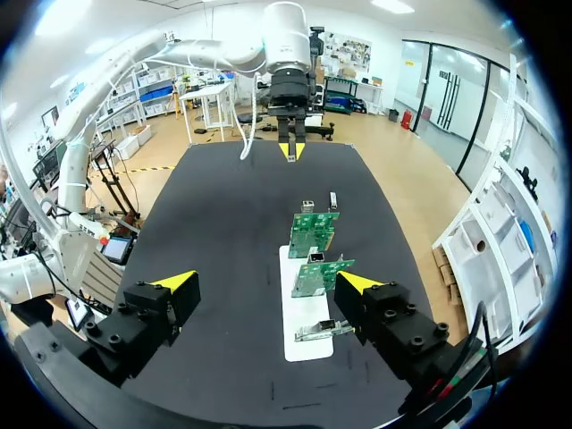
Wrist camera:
Q: How far does the camera sit from the point at (x=231, y=206), in cm?
A: 46.8 cm
Q: I'd like to know the distance between the point at (x=152, y=73) and the point at (x=137, y=213). Measure in cm.
A: 368.5 cm
Q: how about the point at (x=137, y=213), is it farther than 200 cm from the camera
Return a boolean.
A: false
Q: From where the camera stands, is the point at (x=287, y=76) or the point at (x=256, y=220) closer?
A: the point at (x=287, y=76)
